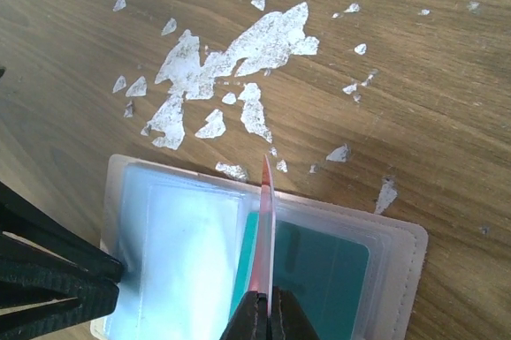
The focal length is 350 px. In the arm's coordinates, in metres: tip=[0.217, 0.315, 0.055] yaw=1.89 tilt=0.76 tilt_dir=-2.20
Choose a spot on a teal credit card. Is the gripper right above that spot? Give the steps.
Teal credit card: at (320, 266)
Where the gripper would land: (323, 290)
Gap right in the picture ≈ 0.000 m
Gap up in the picture ≈ 0.009 m
Picture right, in the arm's axes = (cos(yaw), sin(yaw)) = (cos(1.89), sin(1.89)) = (-0.314, 0.949)
Picture up, in the arm's axes = (-sin(yaw), cos(yaw)) = (-0.949, -0.314)
Move = gap right × picture right + gap up × picture up = 0.000 × (-0.314, 0.949) + 0.009 × (-0.949, -0.314) = (-0.009, -0.003) m
Goal = tip + move = (0.217, 0.315) + (-0.009, -0.003) = (0.208, 0.312) m
Distance to move = √((-0.009)² + (-0.003)²) = 0.009 m
Lined up (within 0.02 m)? 0.009 < 0.02, so yes
